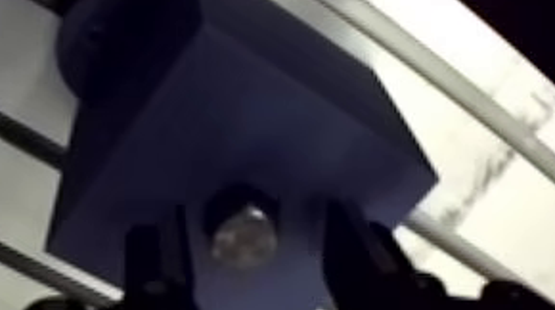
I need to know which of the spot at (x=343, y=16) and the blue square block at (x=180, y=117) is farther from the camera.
the spot at (x=343, y=16)
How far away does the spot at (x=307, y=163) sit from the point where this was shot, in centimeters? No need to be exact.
18 centimeters
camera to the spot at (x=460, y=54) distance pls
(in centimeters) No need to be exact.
25 centimeters
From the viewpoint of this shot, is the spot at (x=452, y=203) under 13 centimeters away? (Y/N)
N
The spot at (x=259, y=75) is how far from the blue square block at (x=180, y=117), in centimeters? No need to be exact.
2 centimeters
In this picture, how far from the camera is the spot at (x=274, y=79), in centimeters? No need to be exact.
17 centimeters
